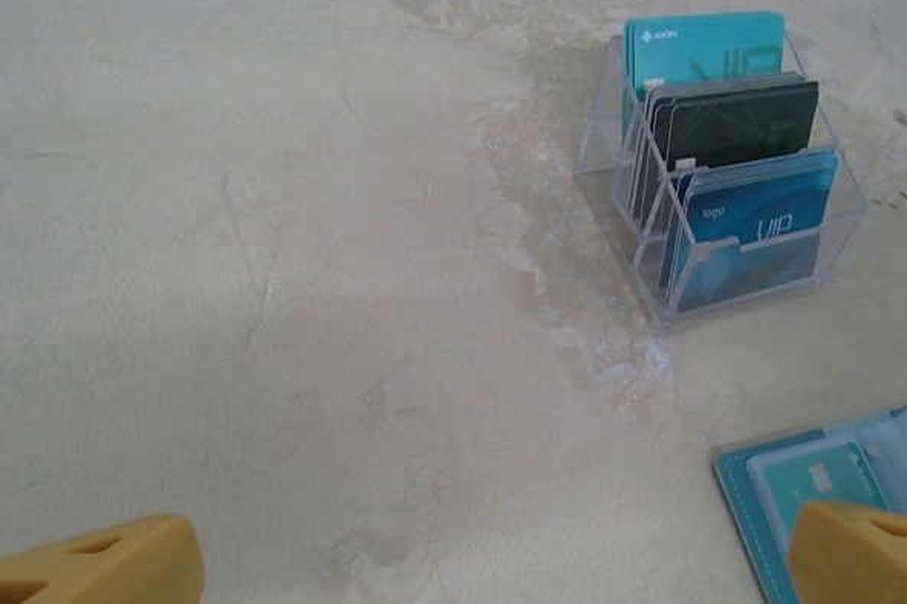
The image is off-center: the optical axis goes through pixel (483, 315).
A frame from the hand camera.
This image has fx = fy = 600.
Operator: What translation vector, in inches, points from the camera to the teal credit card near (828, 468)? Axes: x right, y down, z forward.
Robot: (5.7, 2.5, 9.8)
